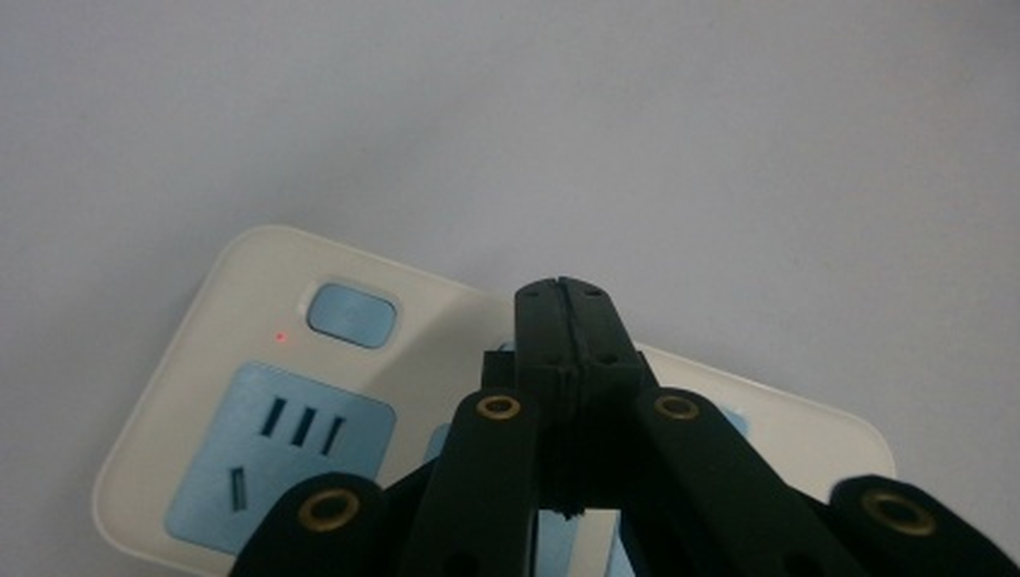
| direct distance the strip near (241, 361)–the small red light near (280, 337) | 0.9 centimeters |
| the blue switch maximum length | 1.9 centimeters |
| the blue switch grasp width | 1.2 centimeters |
